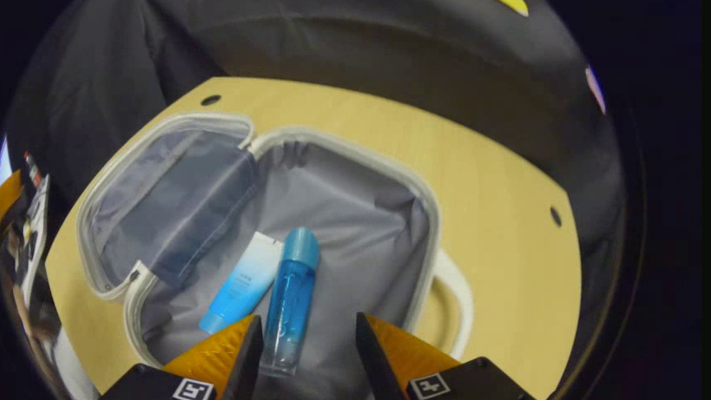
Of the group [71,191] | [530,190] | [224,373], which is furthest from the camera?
[71,191]

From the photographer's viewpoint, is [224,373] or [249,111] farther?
[249,111]

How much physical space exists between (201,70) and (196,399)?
73.1 cm

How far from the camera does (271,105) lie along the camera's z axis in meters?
0.432

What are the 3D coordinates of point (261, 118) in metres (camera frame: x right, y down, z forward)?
(-0.144, -0.155, 0.406)

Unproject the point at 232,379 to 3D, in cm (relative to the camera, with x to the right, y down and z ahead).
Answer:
(-4.1, 7.3, 6.9)

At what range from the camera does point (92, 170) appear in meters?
0.694

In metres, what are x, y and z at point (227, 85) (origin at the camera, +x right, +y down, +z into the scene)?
(-0.270, -0.308, 0.519)

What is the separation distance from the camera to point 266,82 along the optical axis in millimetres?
500

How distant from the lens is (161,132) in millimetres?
342

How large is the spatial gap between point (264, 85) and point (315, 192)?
13.51 inches

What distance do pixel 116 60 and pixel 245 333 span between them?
828 mm

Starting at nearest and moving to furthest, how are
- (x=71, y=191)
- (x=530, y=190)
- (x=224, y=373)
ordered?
(x=224, y=373) < (x=530, y=190) < (x=71, y=191)

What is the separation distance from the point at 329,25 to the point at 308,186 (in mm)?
458

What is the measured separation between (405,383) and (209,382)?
0.072 m

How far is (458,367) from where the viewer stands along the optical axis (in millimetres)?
76

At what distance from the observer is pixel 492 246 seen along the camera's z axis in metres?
0.306

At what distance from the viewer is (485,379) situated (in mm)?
66

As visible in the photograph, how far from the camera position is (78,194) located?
0.648 metres

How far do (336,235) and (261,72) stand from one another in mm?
532

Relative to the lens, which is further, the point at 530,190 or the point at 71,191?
the point at 71,191

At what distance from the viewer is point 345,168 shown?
11.84 inches
